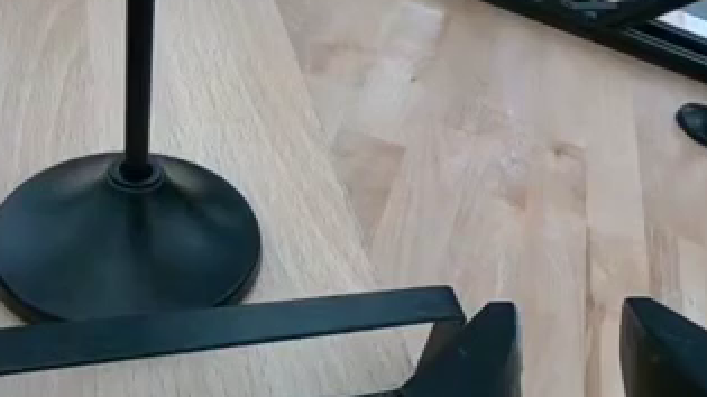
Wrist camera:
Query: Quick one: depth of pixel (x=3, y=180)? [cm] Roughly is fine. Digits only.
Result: 23
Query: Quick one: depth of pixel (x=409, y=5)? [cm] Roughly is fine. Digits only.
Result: 69
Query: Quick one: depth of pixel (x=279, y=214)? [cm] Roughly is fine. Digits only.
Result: 24
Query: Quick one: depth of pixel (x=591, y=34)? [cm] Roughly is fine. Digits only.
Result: 72
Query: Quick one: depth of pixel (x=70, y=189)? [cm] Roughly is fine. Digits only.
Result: 21
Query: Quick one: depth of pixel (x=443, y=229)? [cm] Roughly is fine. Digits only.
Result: 47
